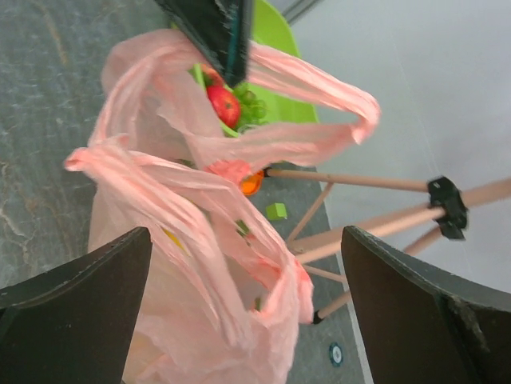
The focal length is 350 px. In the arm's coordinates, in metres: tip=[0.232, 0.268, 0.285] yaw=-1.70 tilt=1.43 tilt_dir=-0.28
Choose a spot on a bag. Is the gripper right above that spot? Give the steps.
Bag: at (184, 217)
Where the gripper would land: (37, 307)
Gap right in the image: about -0.004 m
Gap up in the image: about 0.020 m
Image right, in the arm's axes = (cos(yaw), sin(yaw)) = (cos(-1.70), sin(-1.70)) = (-0.129, -0.992)
Image up, in the arm's axes = (-sin(yaw), cos(yaw)) = (0.992, -0.129)
Move = gap right * image right + gap up * image up = -0.004 * (-0.129, -0.992) + 0.020 * (0.992, -0.129) = (0.020, 0.001) m
Goal = tip + move = (0.232, 0.268) + (0.020, 0.001) = (0.252, 0.269) m
Distance to move = sqrt(0.020^2 + 0.001^2) = 0.02002 m
Lined up (within 0.02 m)? 0.02002 >= 0.02, so no
